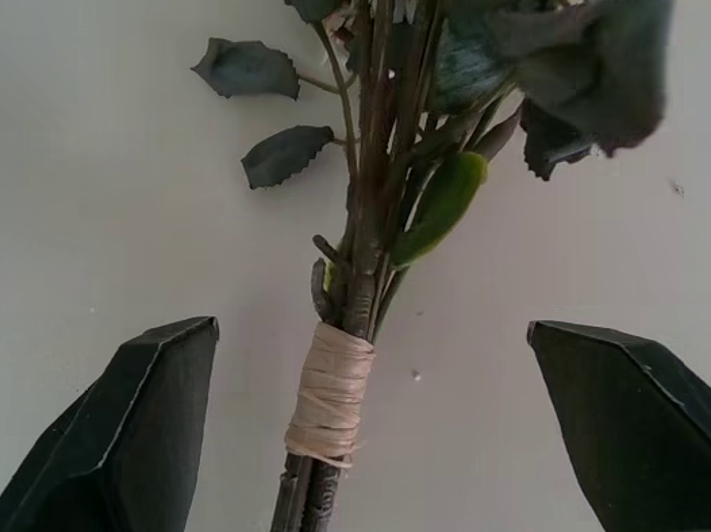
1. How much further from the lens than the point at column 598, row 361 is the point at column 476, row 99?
That's about 2.8 cm.
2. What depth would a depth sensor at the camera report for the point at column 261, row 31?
The depth is 17.9 cm.
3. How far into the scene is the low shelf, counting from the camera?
I can't tell, because I don't see any low shelf.
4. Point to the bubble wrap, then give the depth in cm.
I can't spot any bubble wrap.
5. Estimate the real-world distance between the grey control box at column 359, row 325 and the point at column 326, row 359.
I can't find the grey control box in this picture.
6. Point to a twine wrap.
column 329, row 399
